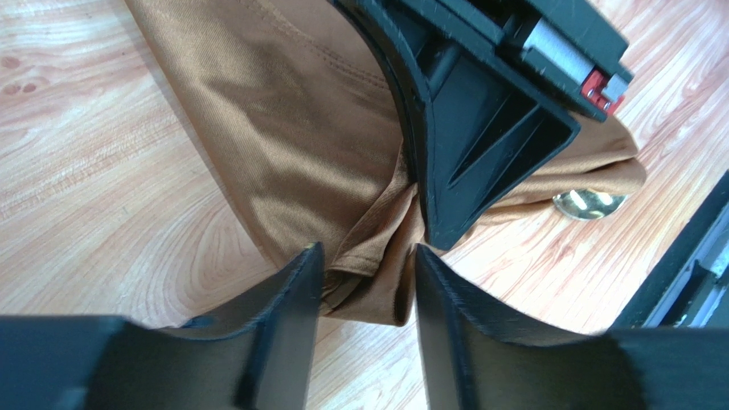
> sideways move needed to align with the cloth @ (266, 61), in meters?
Left by 0.049 meters
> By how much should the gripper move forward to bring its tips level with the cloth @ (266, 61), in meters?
Around 0.084 meters
